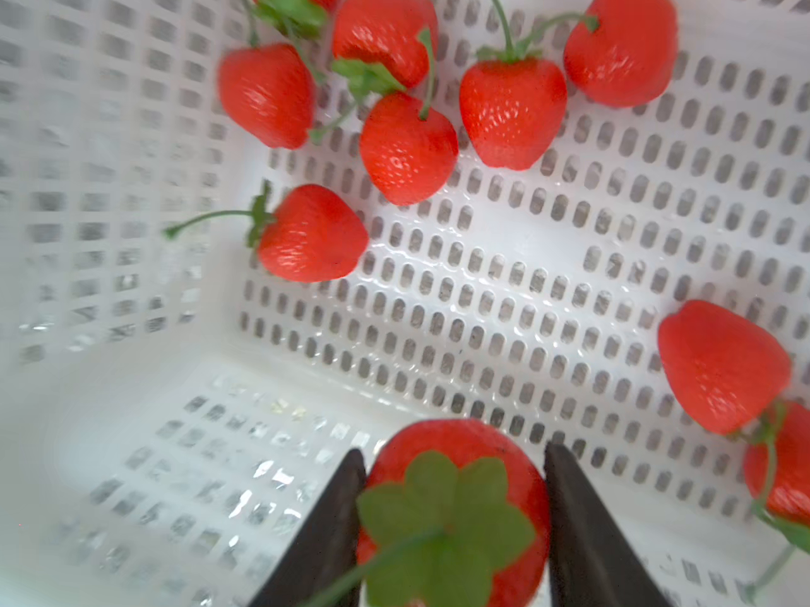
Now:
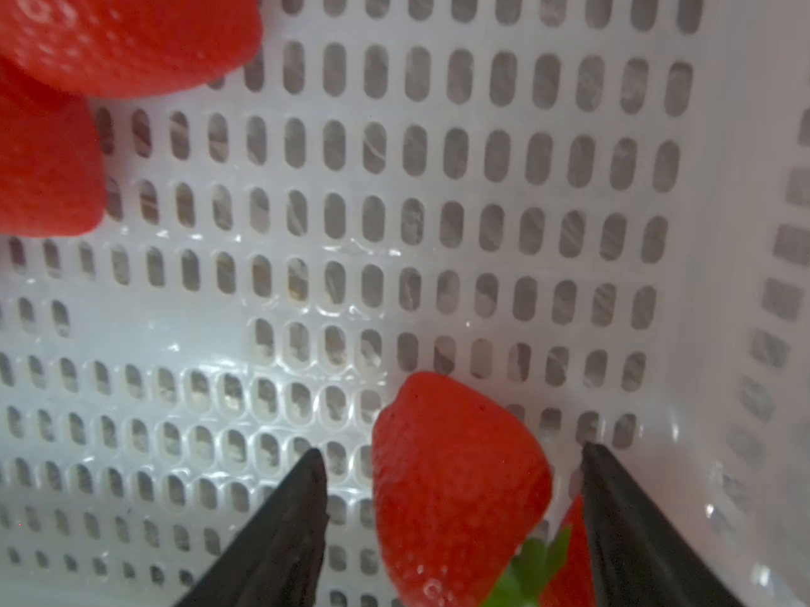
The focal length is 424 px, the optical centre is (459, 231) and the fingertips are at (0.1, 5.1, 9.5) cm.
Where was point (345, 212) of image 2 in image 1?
[669, 194]
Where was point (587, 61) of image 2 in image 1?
out of view
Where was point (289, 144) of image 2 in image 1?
[648, 148]
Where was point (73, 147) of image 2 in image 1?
[553, 124]
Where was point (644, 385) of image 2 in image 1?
out of view
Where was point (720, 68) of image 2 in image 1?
out of view
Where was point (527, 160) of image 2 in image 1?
[792, 189]
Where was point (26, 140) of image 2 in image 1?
[546, 115]
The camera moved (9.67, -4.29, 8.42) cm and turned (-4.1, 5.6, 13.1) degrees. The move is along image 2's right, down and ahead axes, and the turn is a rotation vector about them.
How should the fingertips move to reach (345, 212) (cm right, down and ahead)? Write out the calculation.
Match in image 1: (669, 194)
Lens distortion: small
Without the rotation = (669, 194) rotated by (4.1, -5.6, -13.1) degrees = (606, 125)
Shift in x = 606 - 345 = 261 px
Pixels from centre = 606 - 459 = 147 px
Depth = (focal length × move right - pixels from centre × move ahead) / shift = (424 × 9.67 - 147 × 8.42) / 261 = (4100.08 - 1237.74) / 261 = 2862.34 / 261 = 11.0 cm
Right of the camera = (x - centre x) × depth / focal length = (345 - 459) × 11.0 / 424 = -3.0 cm
Down from the camera = (y - centre y) × depth / focal length = (212 - 231) × 11.0 / 424 = -0.5 cm
Offset = (right, down, depth) - fingertips = (-3.0, -0.5, 11.0) - (0.1, 5.1, 9.5) = (-3.1, -5.6, 1.5) cm
Between the fingers? no
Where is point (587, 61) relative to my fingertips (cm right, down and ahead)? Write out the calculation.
Match in image 1: out of view, so can't triangulate
Depth by eye ≈ 9.6 cm
Right of the camera ≈ 2.9 cm
Down from the camera ≈ -3.6 cm
Offset = (right, down, depth) - fingertips = (2.9, -3.6, 9.6) - (0.1, 5.1, 9.5) = (2.8, -8.7, 0.1) cm
Between the fingers? no
